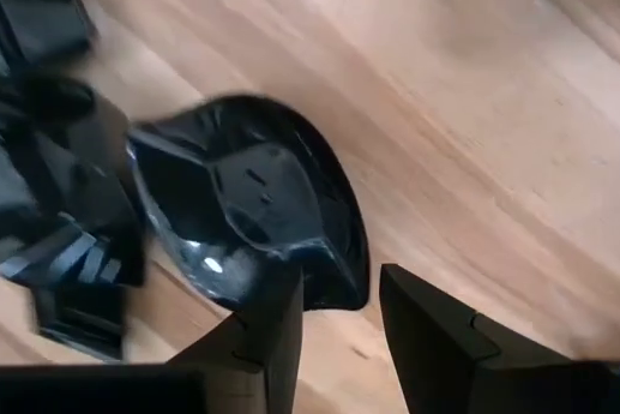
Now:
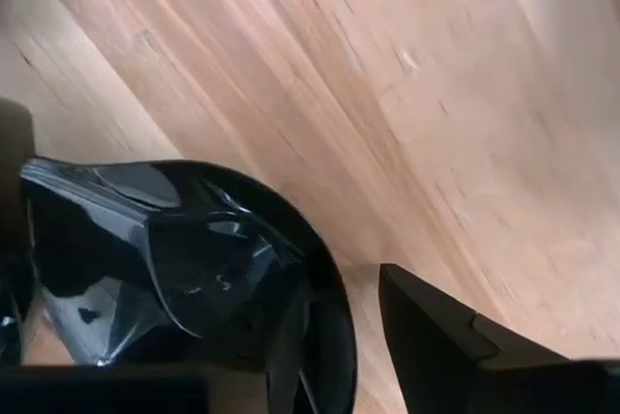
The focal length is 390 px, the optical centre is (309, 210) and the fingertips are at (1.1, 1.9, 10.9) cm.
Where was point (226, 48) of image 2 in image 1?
[230, 26]
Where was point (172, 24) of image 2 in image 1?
[192, 21]
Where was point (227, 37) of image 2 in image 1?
[228, 19]
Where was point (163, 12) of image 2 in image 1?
[186, 16]
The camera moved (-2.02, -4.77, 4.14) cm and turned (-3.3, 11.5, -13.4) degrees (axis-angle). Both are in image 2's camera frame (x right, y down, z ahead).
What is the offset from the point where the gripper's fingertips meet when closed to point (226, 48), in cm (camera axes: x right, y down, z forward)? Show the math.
In image 1: (230, 26)
Lens distortion: small
Without the rotation = (230, 26) rotated by (3.3, -11.5, 13.4) degrees = (194, -37)
Parallax in y = -37 - 48 = -85 px
Pixels from centre = -37 - 210 = -247 px
Depth = (focal length × move down - pixels from centre × move ahead) / parallax = (390 × (-4.77) - (-247) × 4.14) / (-85) = (-1860.3 - (-1022.58)) / (-85) = -837.72 / (-85) = 9.9 cm
Right of the camera = (x - centre x) × depth / focal length = (226 - 309) × 9.9 / 390 = -2.1 cm
Down from the camera = (y - centre y) × depth / focal length = (48 - 210) × 9.9 / 390 = -4.1 cm
Offset = (right, down, depth) - fingertips = (-2.1, -4.1, 9.9) - (1.1, 1.9, 10.9) = (-3.2, -6.0, -1.0) cm
Would closing now pinch that exact spot? no
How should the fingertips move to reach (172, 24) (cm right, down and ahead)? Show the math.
In image 1: (192, 21)
Lens distortion: small
Without the rotation = (192, 21) rotated by (3.3, -11.5, 13.4) degrees = (152, -57)
Parallax in y = -57 - 24 = -81 px
Pixels from centre = -57 - 210 = -267 px
Depth = (focal length × move down - pixels from centre × move ahead) / parallax = (390 × (-4.77) - (-267) × 4.14) / (-81) = (-1860.3 - (-1105.38)) / (-81) = -754.92 / (-81) = 9.3 cm
Right of the camera = (x - centre x) × depth / focal length = (172 - 309) × 9.3 / 390 = -3.3 cm
Down from the camera = (y - centre y) × depth / focal length = (24 - 210) × 9.3 / 390 = -4.4 cm
Offset = (right, down, depth) - fingertips = (-3.3, -4.4, 9.3) - (1.1, 1.9, 10.9) = (-4.4, -6.3, -1.6) cm
Would closing now pinch that exact spot? no
